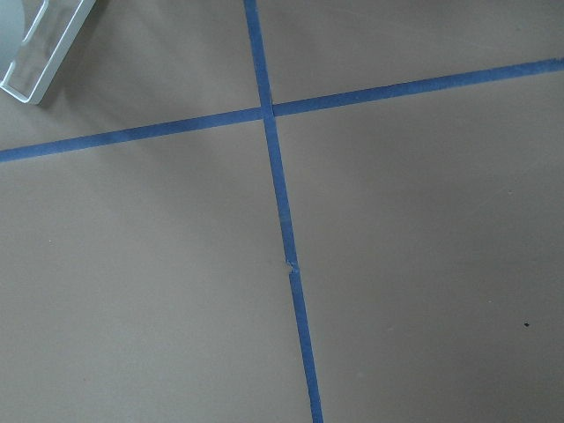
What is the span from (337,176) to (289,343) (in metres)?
0.156

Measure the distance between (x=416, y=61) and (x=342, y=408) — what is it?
0.310 meters

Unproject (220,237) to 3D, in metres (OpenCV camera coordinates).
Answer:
(-0.054, 0.021, 0.357)

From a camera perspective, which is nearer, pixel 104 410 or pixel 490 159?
pixel 490 159

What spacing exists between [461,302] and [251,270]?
185mm

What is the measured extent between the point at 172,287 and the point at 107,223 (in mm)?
80

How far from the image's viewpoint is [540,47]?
0.319m

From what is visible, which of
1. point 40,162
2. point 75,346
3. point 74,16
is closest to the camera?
point 74,16

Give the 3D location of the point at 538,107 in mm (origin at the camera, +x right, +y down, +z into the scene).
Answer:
(205, -85, 327)

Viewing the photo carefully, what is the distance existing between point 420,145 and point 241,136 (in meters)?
0.148

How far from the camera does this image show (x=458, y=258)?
350 millimetres

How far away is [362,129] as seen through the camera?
336mm

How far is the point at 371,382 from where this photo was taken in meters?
0.373

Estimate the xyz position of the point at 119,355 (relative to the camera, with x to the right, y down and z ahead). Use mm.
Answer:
(-151, 132, 380)

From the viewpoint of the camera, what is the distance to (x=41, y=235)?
365mm

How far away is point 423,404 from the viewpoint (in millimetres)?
374

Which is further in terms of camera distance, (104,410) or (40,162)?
(104,410)

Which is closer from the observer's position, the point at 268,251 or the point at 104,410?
the point at 268,251

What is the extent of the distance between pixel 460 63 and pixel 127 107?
0.895 ft

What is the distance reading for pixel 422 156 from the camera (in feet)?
1.108

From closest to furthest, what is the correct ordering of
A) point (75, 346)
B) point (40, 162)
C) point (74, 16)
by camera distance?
point (74, 16)
point (40, 162)
point (75, 346)

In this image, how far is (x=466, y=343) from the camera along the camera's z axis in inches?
14.26

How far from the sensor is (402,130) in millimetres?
335
